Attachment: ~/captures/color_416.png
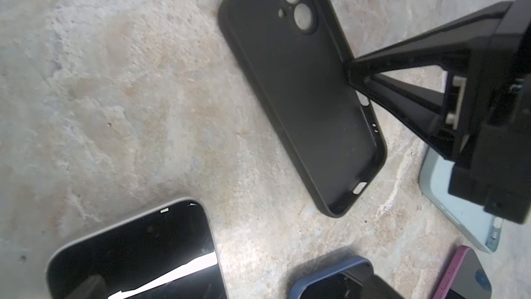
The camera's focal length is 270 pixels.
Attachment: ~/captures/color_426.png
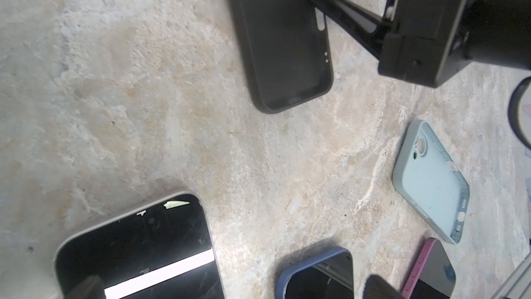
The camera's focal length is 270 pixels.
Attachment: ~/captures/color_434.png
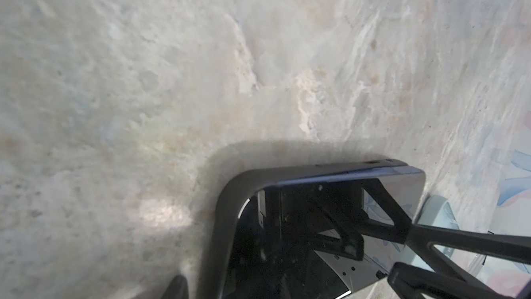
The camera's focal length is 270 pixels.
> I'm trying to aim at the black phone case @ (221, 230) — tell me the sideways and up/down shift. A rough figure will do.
0 cm to the left, 2 cm up
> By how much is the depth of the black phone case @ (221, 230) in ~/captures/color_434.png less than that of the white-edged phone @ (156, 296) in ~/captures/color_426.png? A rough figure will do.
4 cm
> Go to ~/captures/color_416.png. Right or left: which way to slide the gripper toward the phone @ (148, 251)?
Left
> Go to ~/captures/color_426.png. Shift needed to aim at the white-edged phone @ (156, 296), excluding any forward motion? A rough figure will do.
4 cm to the left, 4 cm down
